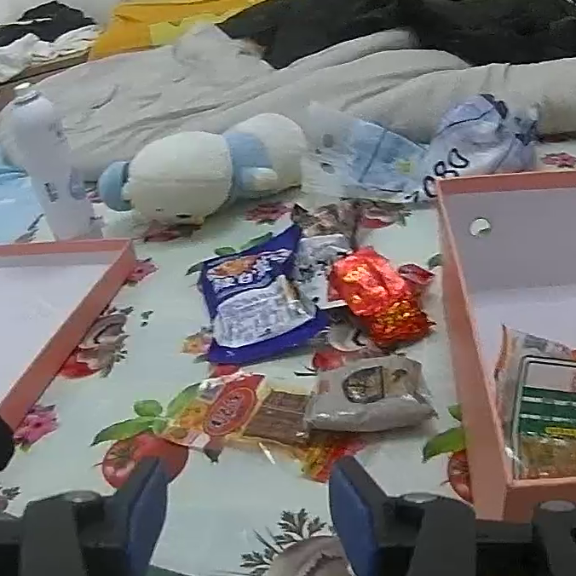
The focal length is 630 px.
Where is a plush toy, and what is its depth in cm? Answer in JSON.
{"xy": [186, 175], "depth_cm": 70.9}
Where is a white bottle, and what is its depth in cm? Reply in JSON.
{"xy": [34, 140], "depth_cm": 66.1}
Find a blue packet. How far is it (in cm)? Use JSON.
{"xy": [262, 317], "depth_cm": 55.5}
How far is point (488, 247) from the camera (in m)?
0.527
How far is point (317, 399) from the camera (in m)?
0.452
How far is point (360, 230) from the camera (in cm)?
67.5
